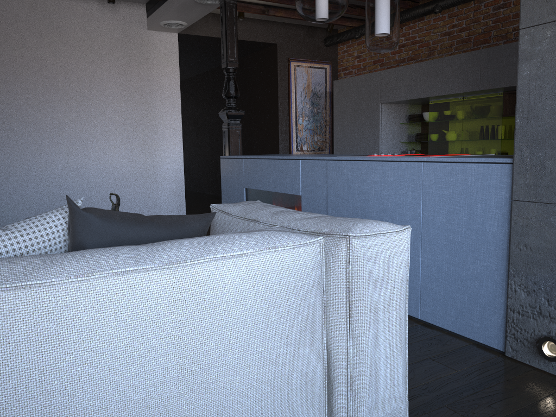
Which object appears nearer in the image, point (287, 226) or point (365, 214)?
point (287, 226)

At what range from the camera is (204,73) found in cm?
945

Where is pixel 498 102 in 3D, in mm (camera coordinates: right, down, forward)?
(2236, -1107, 4879)

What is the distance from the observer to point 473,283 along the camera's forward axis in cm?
217

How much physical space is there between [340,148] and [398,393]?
531 centimetres

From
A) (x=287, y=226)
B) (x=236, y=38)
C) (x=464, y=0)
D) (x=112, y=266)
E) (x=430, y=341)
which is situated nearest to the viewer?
(x=112, y=266)

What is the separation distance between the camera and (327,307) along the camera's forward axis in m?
1.45

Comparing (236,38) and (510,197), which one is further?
(236,38)

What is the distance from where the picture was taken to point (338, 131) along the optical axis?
663 cm

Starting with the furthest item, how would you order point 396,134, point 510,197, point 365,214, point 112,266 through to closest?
point 396,134 > point 365,214 > point 510,197 > point 112,266

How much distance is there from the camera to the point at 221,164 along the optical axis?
446 cm

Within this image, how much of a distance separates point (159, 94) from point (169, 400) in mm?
5639

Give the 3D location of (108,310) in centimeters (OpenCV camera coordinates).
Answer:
(-38, 22, 107)

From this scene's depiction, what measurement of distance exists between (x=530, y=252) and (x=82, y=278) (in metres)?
1.67

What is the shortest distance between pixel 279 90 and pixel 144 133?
7.00 feet

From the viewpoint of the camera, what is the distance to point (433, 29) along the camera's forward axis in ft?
19.6

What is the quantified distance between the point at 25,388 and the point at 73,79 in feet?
17.9

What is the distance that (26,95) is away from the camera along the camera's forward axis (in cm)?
549

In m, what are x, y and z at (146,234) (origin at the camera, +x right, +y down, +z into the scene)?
(-0.38, 0.07, 1.40)

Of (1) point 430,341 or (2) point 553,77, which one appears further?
(1) point 430,341

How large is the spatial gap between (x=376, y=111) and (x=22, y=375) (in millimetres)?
5492

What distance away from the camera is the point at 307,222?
164cm

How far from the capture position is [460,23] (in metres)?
5.62
